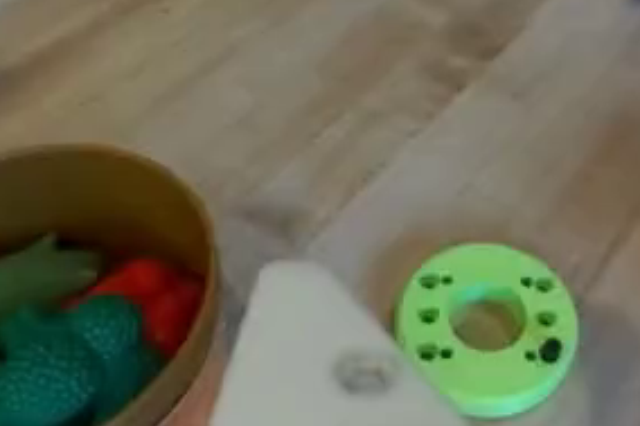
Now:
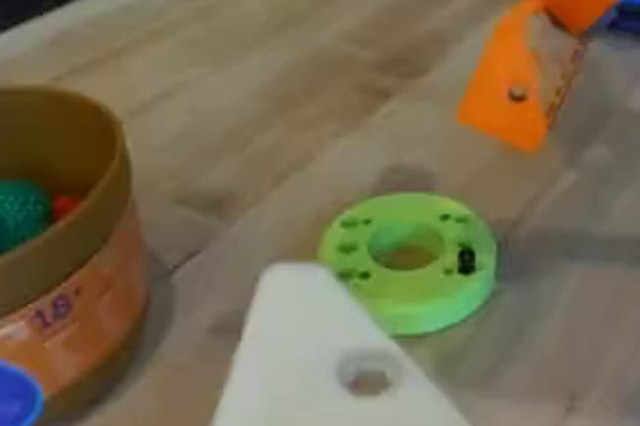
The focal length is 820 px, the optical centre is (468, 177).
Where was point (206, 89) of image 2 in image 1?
[264, 53]
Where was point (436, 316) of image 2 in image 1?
[514, 403]
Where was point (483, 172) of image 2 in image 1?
[561, 203]
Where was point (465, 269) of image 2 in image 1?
[549, 356]
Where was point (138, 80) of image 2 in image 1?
[189, 31]
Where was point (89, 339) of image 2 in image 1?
out of view
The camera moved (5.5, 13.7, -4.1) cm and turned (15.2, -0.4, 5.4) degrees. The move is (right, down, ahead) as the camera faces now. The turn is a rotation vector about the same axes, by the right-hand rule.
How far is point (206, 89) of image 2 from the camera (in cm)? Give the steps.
Match in image 1: (264, 53)
Lens distortion: small
With the camera's turn undone = (264, 53) rotated by (-15.2, 0.4, -5.4) degrees = (270, 291)
Disparity in y = 291 - 89 = 202 px
Pixels from centre = 291 - 177 = 114 px
Depth = (focal length * move down - pixels from centre * move ahead) / disparity = (820 * 13.7 - 114 * (-4.1)) / 202 = (11234 - (-467.4)) / 202 = 11701.4 / 202 = 57.9 cm
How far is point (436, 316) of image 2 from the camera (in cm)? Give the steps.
Match in image 1: (514, 403)
Lens distortion: small
With the camera's turn undone = (514, 403) rotated by (-15.2, 0.4, -5.4) degrees = (560, 655)
Disparity in y = 655 - 316 = 339 px
Pixels from centre = 655 - 177 = 478 px
Depth = (focal length * move down - pixels from centre * move ahead) / disparity = (820 * 13.7 - 478 * (-4.1)) / 339 = (11234 - (-1959.8)) / 339 = 13193.8 / 339 = 38.9 cm
